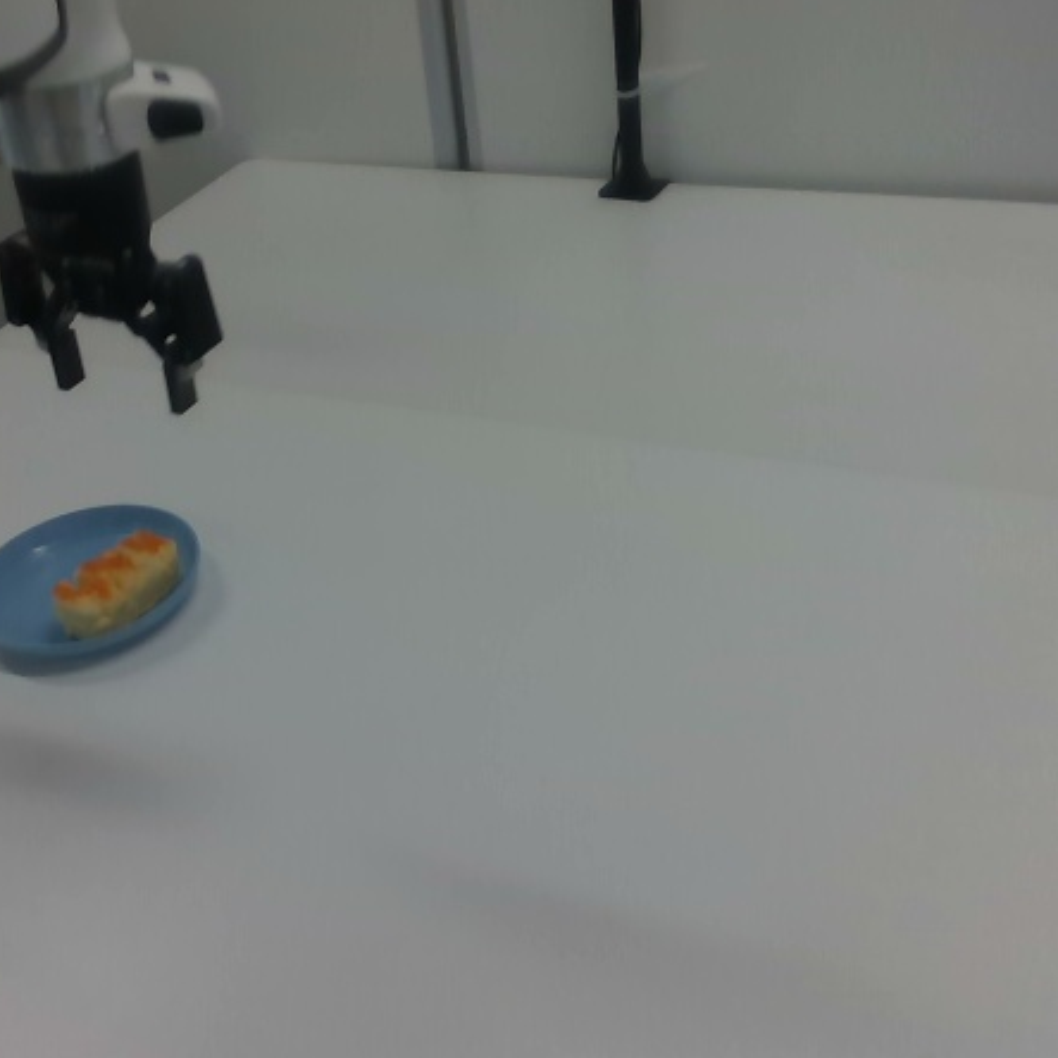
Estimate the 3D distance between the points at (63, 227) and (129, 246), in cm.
4.1
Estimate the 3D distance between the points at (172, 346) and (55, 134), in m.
0.148
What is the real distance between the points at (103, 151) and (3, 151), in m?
0.058
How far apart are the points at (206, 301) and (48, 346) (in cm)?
12.8
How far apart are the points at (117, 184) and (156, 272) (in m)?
0.058
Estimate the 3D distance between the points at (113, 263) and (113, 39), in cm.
13.3
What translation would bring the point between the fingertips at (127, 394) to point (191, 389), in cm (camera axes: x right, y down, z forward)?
4.8, -0.1, -3.5
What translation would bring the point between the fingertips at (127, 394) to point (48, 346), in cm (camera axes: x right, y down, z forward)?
-5.0, -3.1, -0.5
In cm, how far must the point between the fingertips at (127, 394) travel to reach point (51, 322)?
6.6
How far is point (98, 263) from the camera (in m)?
0.882
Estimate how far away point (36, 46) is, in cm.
74.2
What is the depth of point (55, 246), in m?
0.854
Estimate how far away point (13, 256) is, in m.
0.912
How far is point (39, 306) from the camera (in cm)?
94.9
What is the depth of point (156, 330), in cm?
88.9
